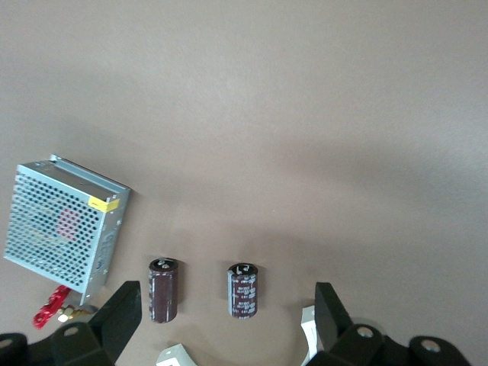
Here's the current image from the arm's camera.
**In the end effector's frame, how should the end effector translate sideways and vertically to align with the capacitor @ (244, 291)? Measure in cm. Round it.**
Move the gripper 1cm to the right and 5cm down.

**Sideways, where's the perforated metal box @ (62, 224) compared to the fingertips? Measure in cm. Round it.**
17cm to the left, roughly.

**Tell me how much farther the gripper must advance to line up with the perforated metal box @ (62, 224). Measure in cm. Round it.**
Looks like 13cm.

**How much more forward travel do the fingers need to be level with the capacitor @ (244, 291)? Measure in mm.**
Estimated 118mm.

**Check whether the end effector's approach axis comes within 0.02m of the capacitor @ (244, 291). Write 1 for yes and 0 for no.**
0

